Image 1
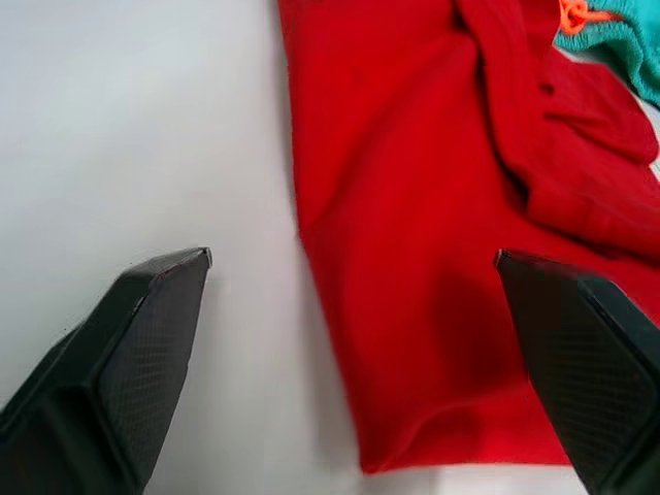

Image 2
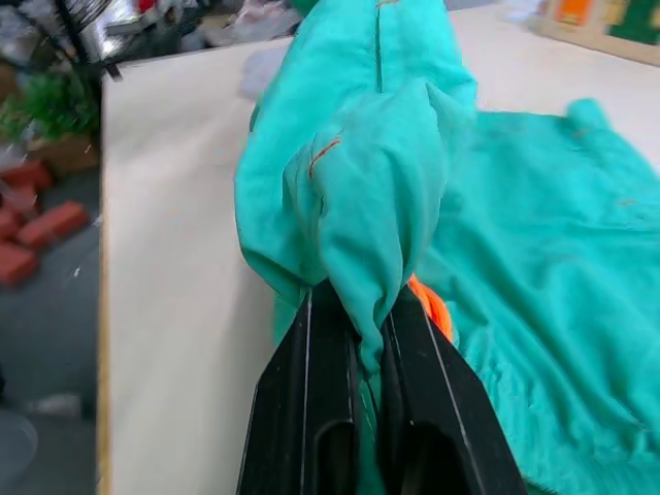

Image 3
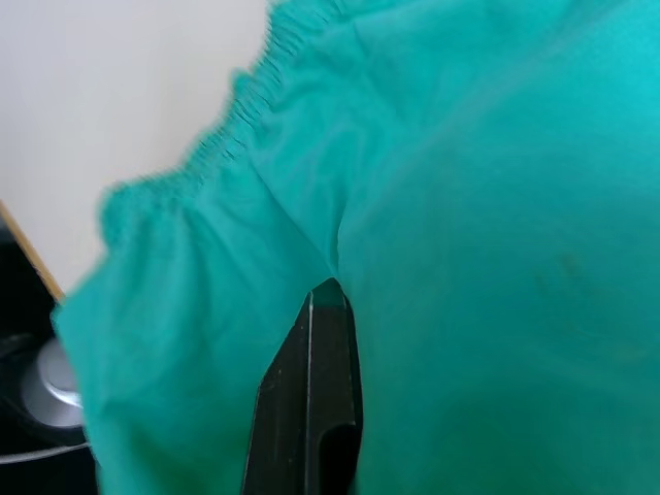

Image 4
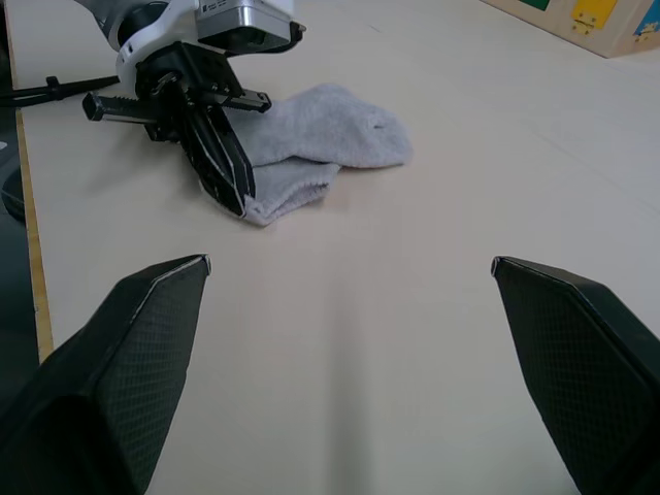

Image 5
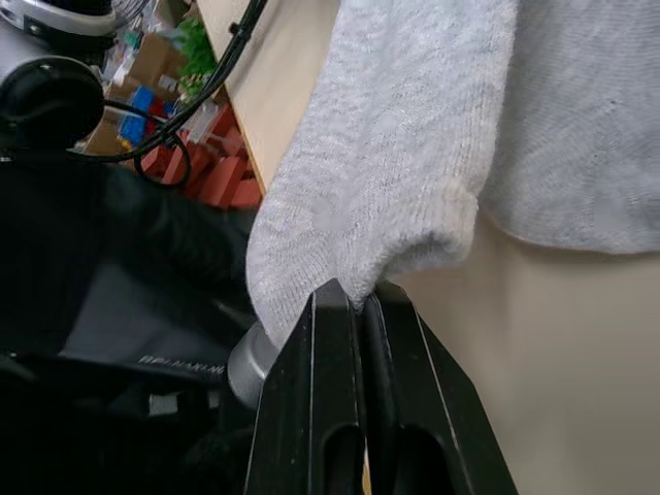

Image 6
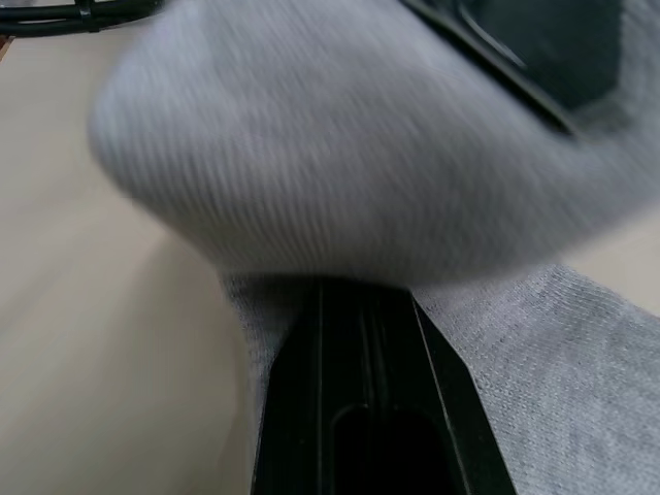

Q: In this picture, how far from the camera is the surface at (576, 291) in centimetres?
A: Approximately 9.3 cm
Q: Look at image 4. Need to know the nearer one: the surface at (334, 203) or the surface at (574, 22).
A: The surface at (334, 203)
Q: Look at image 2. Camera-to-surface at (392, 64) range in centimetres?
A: Approximately 14.7 cm
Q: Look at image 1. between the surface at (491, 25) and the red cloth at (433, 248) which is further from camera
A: The surface at (491, 25)
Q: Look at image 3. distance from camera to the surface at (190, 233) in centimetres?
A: Approximately 11.9 cm
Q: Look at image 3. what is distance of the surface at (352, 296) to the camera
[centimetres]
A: Approximately 8.0 cm
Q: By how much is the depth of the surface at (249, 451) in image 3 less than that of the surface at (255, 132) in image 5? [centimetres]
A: 20.9 cm
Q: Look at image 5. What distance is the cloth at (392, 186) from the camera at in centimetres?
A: Approximately 9.2 cm
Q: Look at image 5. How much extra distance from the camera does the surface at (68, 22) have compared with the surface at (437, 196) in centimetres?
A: Approximately 18.9 cm
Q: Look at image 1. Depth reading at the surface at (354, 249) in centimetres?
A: Approximately 11.0 cm
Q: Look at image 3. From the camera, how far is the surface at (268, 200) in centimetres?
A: Approximately 11.7 cm
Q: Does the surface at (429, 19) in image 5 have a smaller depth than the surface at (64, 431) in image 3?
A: Yes
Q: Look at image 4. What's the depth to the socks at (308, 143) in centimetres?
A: Approximately 29.4 cm
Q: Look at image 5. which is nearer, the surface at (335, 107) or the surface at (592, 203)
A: The surface at (592, 203)
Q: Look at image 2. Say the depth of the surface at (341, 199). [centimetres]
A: Approximately 7.2 cm
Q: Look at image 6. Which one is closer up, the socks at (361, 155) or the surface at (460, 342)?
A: The socks at (361, 155)
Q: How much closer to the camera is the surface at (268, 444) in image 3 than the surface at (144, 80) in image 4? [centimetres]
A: 18.6 cm
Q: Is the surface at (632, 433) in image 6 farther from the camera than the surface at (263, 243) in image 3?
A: No
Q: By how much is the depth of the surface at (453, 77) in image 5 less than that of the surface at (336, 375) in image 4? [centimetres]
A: 7.7 cm
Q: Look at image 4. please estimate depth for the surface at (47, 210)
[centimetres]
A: Approximately 24.0 cm
